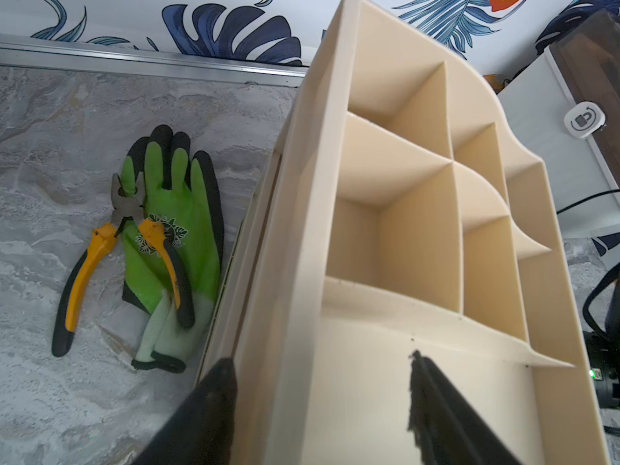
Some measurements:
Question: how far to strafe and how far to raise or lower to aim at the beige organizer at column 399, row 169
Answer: Right: 1.2 inches / up: 1.6 inches

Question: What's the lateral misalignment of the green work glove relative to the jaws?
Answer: Left: 6.2 inches

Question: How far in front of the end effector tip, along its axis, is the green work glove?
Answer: 9.8 inches

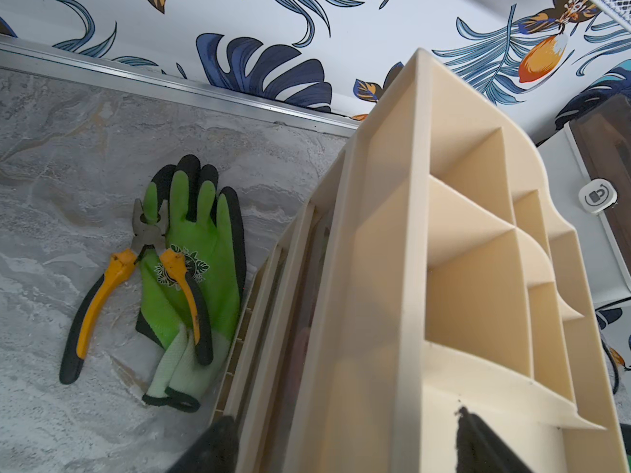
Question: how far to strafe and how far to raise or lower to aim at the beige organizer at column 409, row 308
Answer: Right: 0.7 inches / up: 1.3 inches

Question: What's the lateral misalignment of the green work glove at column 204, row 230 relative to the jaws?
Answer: Left: 5.9 inches

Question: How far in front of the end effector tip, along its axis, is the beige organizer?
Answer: 0.5 inches

